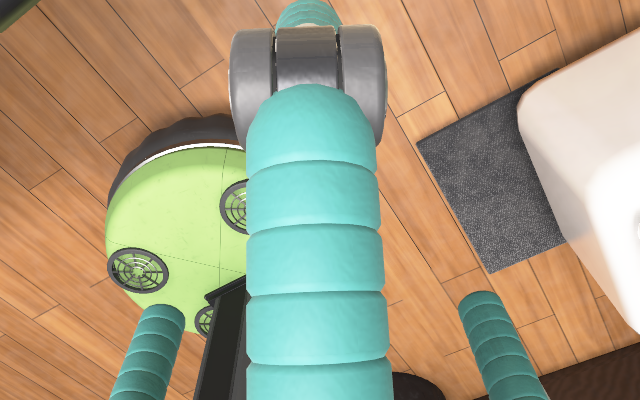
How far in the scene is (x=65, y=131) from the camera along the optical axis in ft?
3.69

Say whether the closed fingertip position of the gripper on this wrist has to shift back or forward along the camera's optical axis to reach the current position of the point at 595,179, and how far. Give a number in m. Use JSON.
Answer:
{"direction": "forward", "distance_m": 0.632}

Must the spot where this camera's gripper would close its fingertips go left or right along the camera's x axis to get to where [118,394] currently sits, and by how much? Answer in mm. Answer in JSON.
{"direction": "left", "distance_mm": 52}

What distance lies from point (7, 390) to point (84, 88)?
128.4 centimetres

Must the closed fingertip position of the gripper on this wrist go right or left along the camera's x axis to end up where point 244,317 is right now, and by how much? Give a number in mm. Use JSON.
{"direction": "left", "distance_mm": 157}

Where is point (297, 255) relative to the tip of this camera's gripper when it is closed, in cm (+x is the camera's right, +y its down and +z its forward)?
(-0.2, -0.6, -9.2)

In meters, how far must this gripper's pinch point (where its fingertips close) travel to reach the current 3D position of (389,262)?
1.27

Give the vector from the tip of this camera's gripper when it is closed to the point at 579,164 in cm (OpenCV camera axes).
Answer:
(45.1, -7.3, 67.3)

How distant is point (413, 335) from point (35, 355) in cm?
128.9

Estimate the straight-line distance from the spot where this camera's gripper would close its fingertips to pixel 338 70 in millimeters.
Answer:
88

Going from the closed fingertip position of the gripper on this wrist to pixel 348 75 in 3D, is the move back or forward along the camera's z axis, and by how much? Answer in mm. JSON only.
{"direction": "back", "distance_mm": 86}

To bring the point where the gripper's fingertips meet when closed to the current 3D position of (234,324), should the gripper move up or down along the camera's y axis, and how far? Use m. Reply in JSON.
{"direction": "down", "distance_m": 0.250}

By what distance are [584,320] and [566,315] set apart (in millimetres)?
72

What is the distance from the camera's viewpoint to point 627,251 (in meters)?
0.80

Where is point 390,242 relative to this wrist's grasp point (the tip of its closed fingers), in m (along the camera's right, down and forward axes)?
(0.203, 0.111, 1.203)

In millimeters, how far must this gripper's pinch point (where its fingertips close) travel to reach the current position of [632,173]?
765

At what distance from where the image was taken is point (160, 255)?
1.03m

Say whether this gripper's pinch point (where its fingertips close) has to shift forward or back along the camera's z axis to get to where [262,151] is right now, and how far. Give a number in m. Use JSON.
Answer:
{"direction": "back", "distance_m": 0.088}

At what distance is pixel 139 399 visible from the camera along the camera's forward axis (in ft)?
0.39

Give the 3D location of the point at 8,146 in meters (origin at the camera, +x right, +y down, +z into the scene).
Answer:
(-0.768, -0.132, 1.144)
